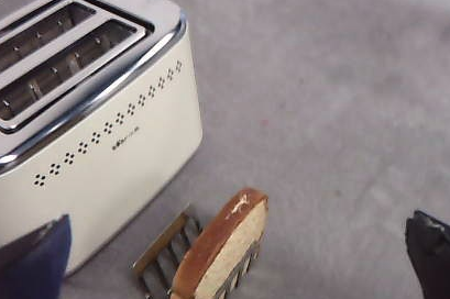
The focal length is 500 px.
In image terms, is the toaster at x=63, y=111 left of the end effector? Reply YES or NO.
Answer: YES
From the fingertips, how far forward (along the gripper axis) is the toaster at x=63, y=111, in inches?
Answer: 10 in
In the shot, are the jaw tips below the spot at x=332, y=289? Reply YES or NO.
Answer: NO
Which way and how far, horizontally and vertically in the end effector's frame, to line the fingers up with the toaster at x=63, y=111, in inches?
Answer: 5 in left, then 2 in down
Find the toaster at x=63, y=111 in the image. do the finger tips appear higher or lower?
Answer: lower
